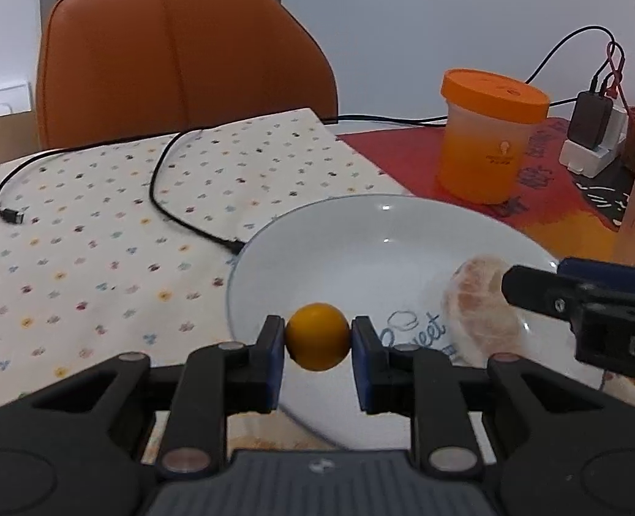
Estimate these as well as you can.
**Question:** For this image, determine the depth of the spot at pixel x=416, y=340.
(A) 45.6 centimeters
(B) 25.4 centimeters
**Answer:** B

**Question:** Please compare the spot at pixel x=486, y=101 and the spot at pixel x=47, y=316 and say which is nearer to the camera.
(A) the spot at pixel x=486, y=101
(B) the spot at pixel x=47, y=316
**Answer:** B

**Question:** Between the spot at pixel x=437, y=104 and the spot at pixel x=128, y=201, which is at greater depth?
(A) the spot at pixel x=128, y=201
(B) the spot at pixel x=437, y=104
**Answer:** B

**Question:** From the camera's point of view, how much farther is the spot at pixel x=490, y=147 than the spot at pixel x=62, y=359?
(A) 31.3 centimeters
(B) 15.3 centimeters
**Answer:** B

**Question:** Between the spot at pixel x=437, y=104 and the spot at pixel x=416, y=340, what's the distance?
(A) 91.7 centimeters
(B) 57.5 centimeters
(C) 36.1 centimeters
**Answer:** A

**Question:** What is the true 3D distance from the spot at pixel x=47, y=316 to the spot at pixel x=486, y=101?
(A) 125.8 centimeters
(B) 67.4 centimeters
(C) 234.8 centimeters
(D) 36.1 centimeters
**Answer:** D

